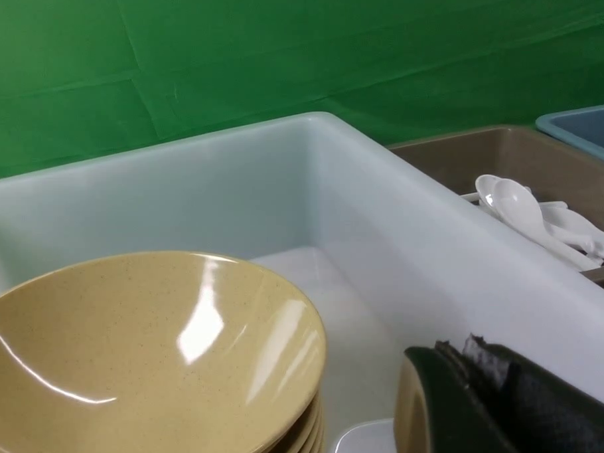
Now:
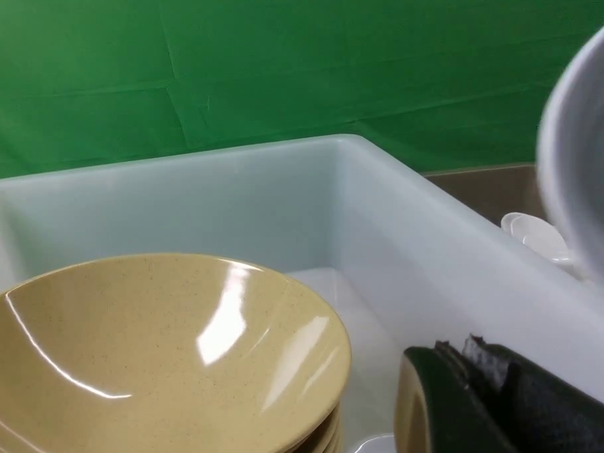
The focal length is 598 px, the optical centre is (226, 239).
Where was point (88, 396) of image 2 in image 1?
[76, 401]
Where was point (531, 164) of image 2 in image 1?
[501, 126]
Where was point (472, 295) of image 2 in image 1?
[446, 269]
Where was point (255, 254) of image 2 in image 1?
[232, 242]
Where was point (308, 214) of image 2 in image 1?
[284, 195]
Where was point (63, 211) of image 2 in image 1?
[38, 213]
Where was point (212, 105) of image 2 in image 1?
[180, 94]
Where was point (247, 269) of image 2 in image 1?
[223, 262]
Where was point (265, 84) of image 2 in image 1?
[230, 68]
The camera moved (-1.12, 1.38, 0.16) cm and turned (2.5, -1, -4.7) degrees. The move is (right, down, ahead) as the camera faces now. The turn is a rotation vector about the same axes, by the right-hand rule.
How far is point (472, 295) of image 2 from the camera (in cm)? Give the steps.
Same point in image 1: (446, 269)
Lens distortion: small
Without the rotation = (446, 269) rotated by (-2.5, 1, 4.7) degrees = (454, 314)
Shift in y = 314 - 295 = 19 px
Pixels from centre = 314 - 239 = 75 px
Depth = (focal length · move down - pixels from centre · move ahead) / shift = (598 · 1.38 - 75 · 0.16) / 19 = (825.24 - 12) / 19 = 813.24 / 19 = 42.8 cm
